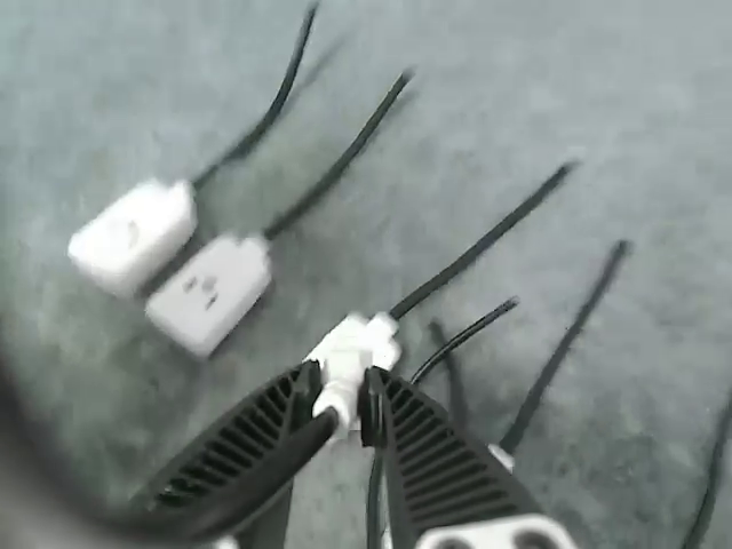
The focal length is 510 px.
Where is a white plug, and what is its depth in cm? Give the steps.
Location: (199, 305)
Edge pixels: (171, 336), (260, 236)
Apparent size = sqrt((260 - 171)**2 + (336 - 236)**2) = 134 px
Actual size ~ 6.0 cm
Distance from the camera = focal length * actual size / apparent size = 510 * 6.0 / 134 = 22.8 cm
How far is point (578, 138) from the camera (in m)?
0.29
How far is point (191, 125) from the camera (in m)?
0.28
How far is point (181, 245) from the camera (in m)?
0.25
